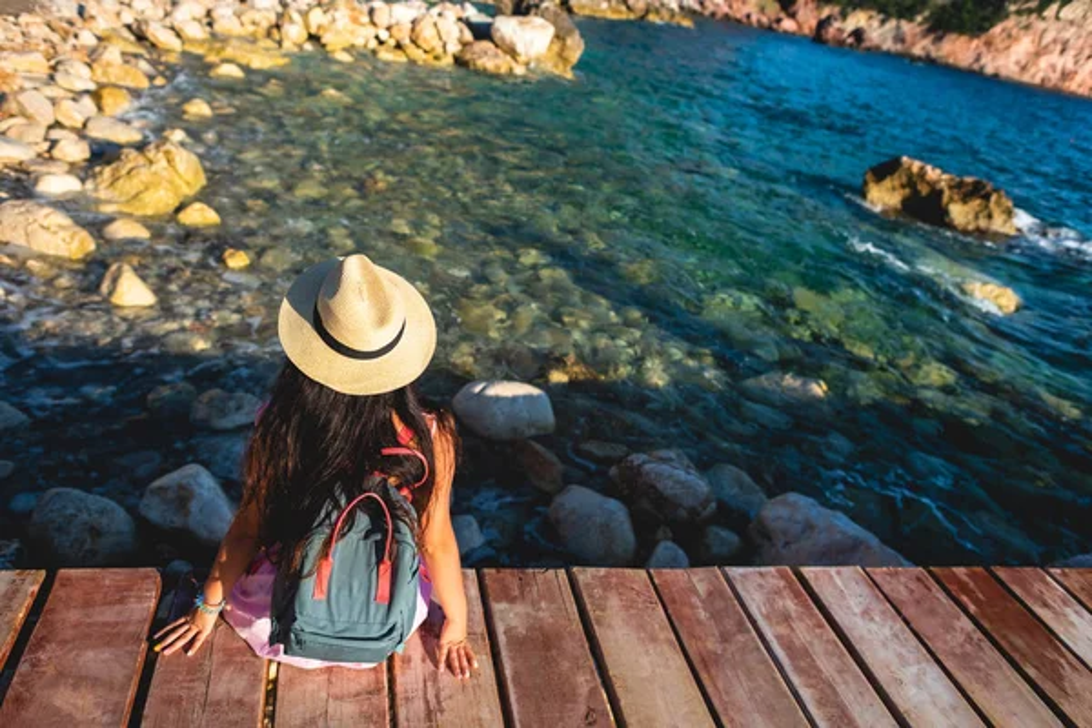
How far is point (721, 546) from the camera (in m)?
4.754
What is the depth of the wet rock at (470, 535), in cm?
453.9
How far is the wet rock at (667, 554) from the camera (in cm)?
442.2
